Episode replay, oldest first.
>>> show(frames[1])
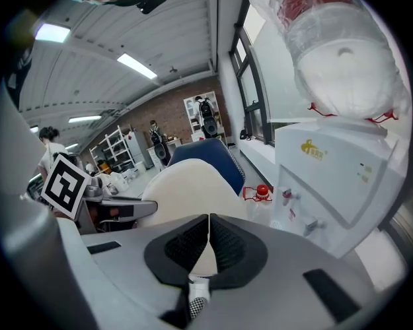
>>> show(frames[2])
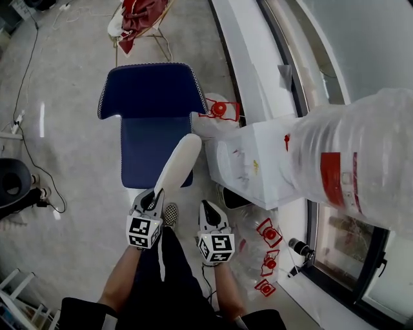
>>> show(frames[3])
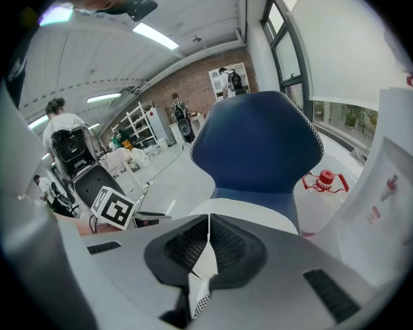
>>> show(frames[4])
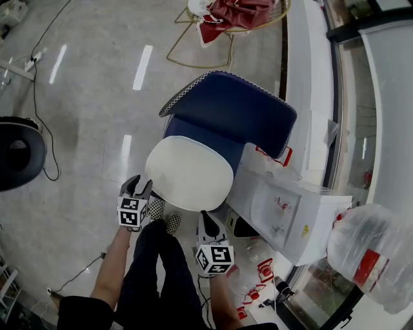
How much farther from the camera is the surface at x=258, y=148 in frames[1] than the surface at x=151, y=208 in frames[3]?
0.32 m.
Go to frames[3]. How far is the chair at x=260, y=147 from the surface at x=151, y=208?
1.43 m.
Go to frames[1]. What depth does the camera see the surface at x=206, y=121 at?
2.35 m.
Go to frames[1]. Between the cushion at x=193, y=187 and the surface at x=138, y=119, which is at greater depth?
The surface at x=138, y=119.
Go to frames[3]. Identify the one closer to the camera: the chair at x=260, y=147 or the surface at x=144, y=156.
The chair at x=260, y=147.
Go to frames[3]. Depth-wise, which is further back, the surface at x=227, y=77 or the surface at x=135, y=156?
The surface at x=135, y=156.
